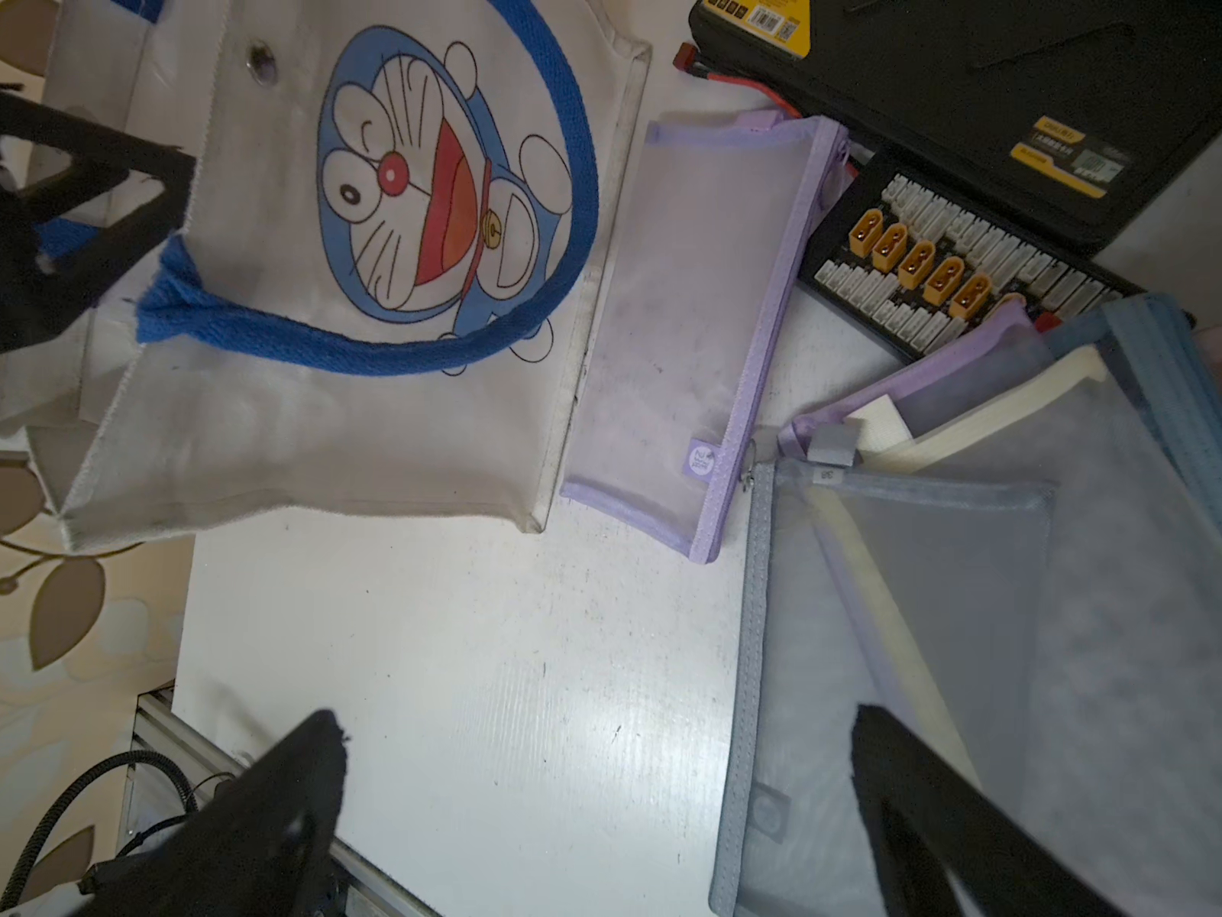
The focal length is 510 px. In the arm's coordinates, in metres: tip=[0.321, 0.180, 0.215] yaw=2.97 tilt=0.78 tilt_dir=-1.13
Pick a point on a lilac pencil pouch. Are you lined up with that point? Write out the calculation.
Lilac pencil pouch: at (735, 189)
Spot straight below the gripper: (780, 607)
Offset right in the image: about -0.015 m
Offset up in the image: about 0.228 m
Image right, in the arm's axes = (cos(yaw), sin(yaw)) = (cos(2.97), sin(2.97)) = (-0.985, 0.171)
Image up, in the arm's axes = (-sin(yaw), cos(yaw)) = (-0.171, -0.985)
Move = offset right * image right + offset up * image up = -0.015 * (-0.985, 0.171) + 0.228 * (-0.171, -0.985) = (-0.024, -0.227) m
Goal = tip + move = (0.321, 0.180) + (-0.024, -0.227) = (0.297, -0.047) m
Distance to move = sqrt((-0.024)^2 + (-0.227)^2) = 0.228 m
Lined up (within 0.02 m)? 0.228 >= 0.02, so no
